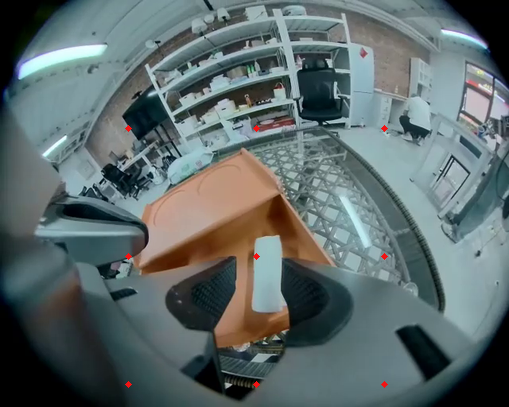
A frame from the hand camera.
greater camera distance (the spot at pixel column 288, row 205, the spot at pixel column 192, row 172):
the spot at pixel column 192, row 172
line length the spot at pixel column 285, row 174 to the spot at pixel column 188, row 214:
9.0 inches
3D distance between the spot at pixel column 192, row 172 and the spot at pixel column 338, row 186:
17.7 inches
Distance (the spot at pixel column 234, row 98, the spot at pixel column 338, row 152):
96.7 inches
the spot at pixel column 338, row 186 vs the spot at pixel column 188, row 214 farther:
the spot at pixel column 338, row 186
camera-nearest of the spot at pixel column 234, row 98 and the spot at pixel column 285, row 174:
the spot at pixel column 285, row 174
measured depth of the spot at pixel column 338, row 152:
11.4 inches
